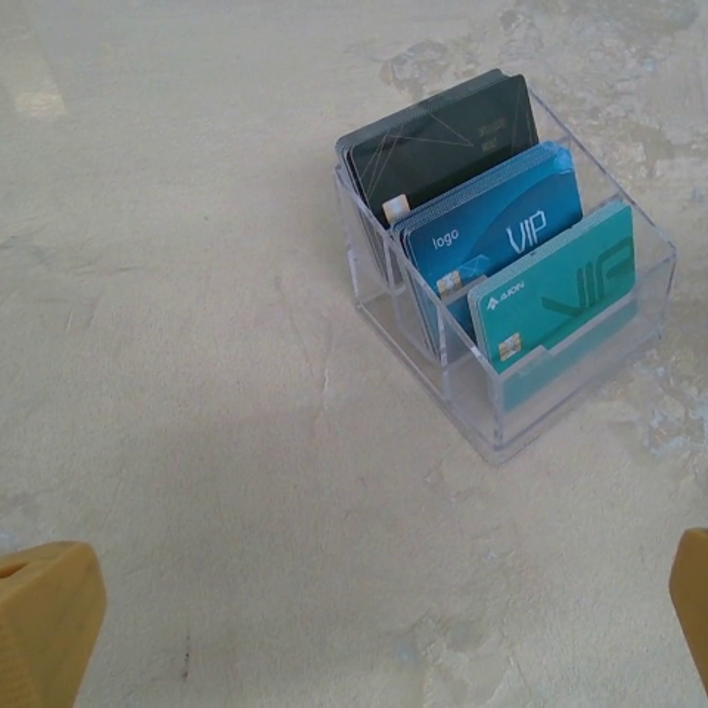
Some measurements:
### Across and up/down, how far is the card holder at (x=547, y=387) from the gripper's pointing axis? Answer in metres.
0.069 m right and 0.046 m down

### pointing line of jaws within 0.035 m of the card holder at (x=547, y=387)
nope

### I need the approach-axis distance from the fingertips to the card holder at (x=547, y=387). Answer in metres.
0.139 m

